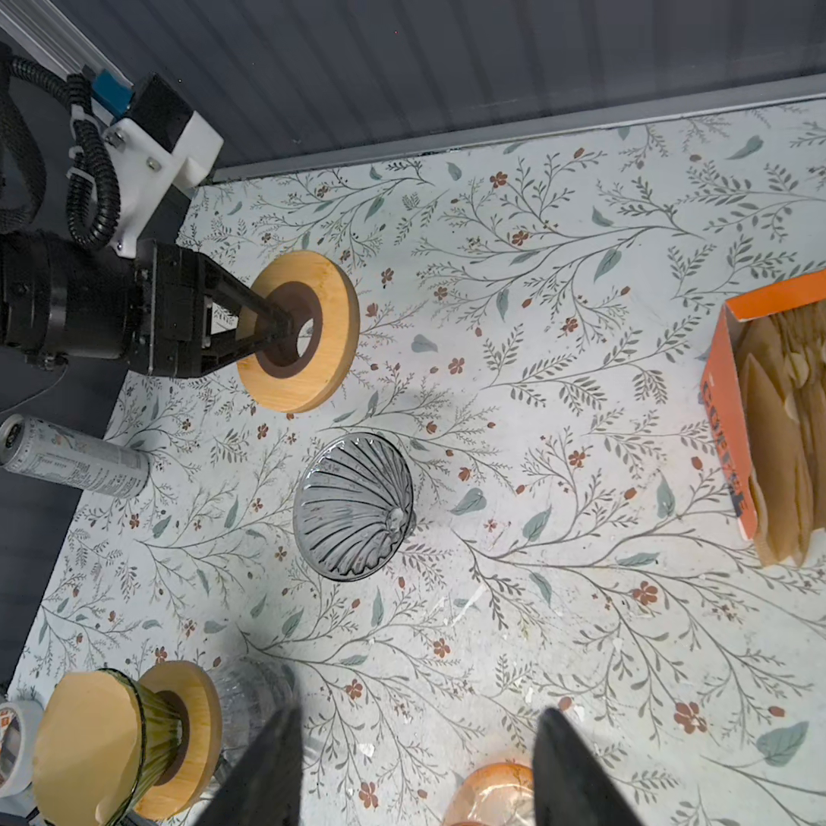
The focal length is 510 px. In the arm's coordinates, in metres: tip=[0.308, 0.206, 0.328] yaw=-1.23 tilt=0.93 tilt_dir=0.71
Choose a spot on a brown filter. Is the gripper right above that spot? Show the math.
Brown filter: at (86, 758)
Going straight down, the gripper lands at: (608, 678)
Offset right in the picture ≈ -0.306 m
Offset up in the picture ≈ -0.042 m
Picture right, in the arm's axes = (cos(yaw), sin(yaw)) = (cos(-1.23), sin(-1.23)) = (0.334, -0.942)
Picture up, in the arm's axes = (-sin(yaw), cos(yaw)) = (0.942, 0.334)
Move = offset right * picture right + offset up * picture up = -0.306 * (0.334, -0.942) + (-0.042) * (0.942, 0.334) = (-0.142, 0.274) m
New position = tip + move = (0.308, 0.206) + (-0.142, 0.274) = (0.166, 0.480) m
Length of the move = sqrt((-0.142)^2 + 0.274^2) = 0.309 m
Lined up (within 0.02 m)? 0.309 >= 0.02, so no
